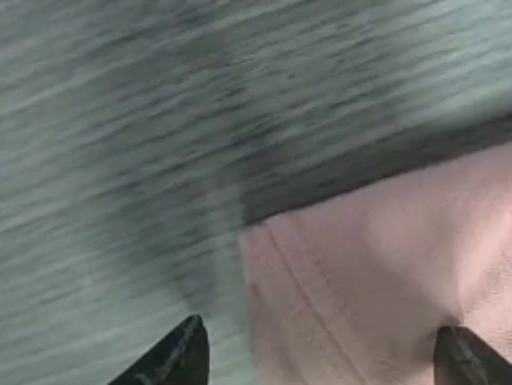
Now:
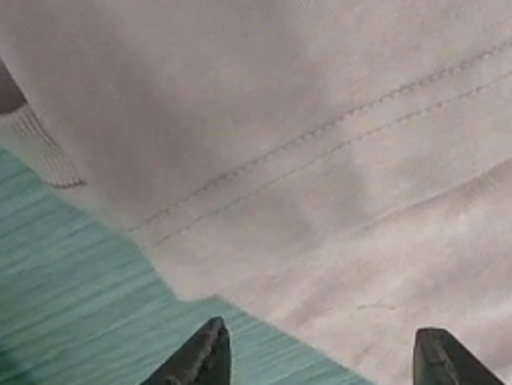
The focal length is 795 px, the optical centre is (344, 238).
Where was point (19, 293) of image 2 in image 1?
out of view
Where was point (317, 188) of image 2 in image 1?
out of view
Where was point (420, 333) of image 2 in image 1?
on the gripper
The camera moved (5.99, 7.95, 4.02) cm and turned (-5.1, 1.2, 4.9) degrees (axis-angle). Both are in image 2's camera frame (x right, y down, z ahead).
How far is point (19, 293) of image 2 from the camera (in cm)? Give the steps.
Same point in image 1: out of view, so can't triangulate
Estimated depth ≈ 18.2 cm
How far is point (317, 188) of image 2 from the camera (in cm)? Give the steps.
Same point in image 1: out of view, so can't triangulate
Estimated depth ≈ 17.6 cm
